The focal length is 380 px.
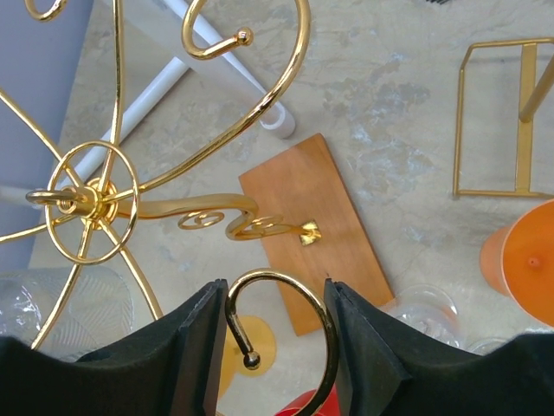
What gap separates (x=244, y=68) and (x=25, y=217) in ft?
1.56

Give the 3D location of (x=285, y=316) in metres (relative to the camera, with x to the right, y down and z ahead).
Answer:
(0.010, 0.134, 0.460)

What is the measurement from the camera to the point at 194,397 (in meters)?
0.09

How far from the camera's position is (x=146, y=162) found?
0.58m

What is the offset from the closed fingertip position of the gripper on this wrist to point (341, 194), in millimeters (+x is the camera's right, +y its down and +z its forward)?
(74, -43, 285)

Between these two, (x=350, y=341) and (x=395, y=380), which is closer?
(x=395, y=380)

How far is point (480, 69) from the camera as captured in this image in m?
0.41

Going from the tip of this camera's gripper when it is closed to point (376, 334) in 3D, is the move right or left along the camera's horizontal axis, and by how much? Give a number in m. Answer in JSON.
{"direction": "right", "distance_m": 0.022}

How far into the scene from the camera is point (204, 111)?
54.9cm

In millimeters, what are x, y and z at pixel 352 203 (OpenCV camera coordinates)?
(88, -5, 435)

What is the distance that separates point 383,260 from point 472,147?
0.15m

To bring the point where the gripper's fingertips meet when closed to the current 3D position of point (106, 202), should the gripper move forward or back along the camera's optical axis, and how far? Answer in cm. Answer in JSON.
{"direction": "forward", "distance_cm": 2.1}

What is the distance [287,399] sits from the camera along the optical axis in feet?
1.46

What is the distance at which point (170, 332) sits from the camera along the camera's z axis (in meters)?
0.09

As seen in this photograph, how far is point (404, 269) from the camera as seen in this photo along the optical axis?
41.4 centimetres

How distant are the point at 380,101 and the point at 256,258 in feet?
0.81

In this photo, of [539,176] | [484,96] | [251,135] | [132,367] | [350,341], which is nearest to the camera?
[132,367]

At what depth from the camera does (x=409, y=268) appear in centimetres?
41.2

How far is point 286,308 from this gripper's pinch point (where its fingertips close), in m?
0.33

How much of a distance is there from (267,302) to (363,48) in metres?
0.34

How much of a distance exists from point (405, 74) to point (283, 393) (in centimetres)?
40.8

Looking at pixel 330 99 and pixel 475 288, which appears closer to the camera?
pixel 475 288

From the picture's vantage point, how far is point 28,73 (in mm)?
622

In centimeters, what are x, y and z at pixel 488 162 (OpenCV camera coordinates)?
(22.5, -4.8, 39.5)

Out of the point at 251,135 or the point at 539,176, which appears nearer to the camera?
the point at 539,176

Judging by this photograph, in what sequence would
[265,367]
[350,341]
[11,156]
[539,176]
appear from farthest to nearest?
[11,156] > [265,367] > [539,176] > [350,341]

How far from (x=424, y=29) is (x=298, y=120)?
18.1cm
